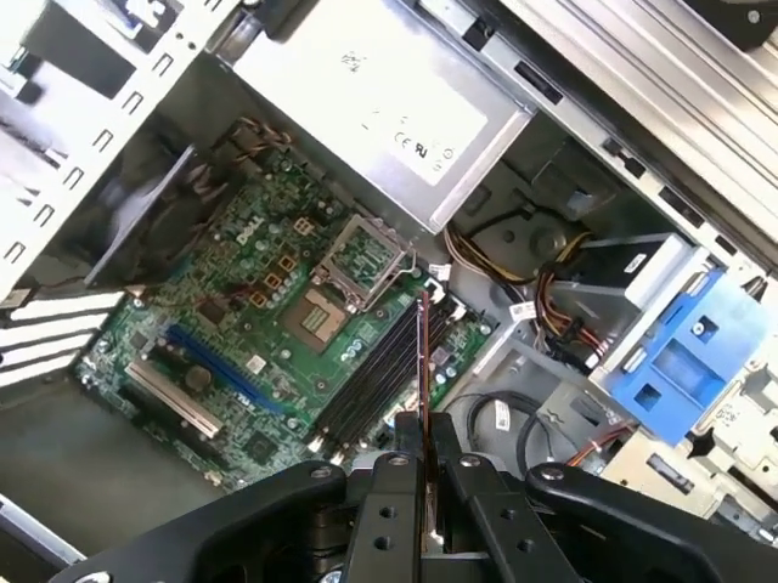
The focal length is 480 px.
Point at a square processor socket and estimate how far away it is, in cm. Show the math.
Position in the image: (314, 318)
Edges: (295, 302), (336, 335)
Size in pixels = sqrt((336 - 295)^2 + (335 - 302)^2) = 53 px
Physical size ≈ 4.2 cm
Distance from the camera = focal length * physical size / size in pixels = 480 * 4.2 / 53 = 38.0 cm
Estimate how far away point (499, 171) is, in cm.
39.0
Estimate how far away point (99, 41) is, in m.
0.290
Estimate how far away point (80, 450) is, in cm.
32.9
